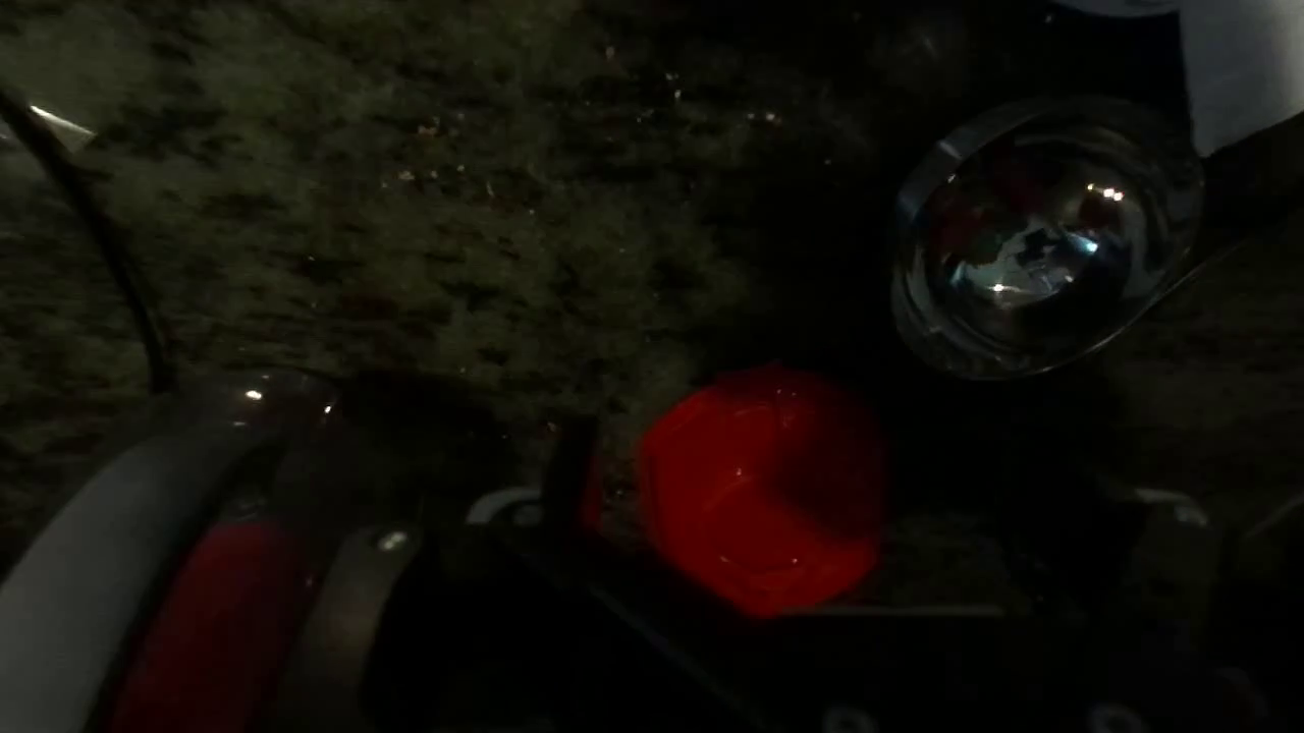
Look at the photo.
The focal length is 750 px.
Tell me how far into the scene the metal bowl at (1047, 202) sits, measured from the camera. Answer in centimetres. 30.0 centimetres or so.
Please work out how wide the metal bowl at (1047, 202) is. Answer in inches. Something like 4.6 inches.
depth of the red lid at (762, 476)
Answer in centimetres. 41.6 centimetres.
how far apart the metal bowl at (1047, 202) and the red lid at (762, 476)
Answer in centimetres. 19.8 centimetres
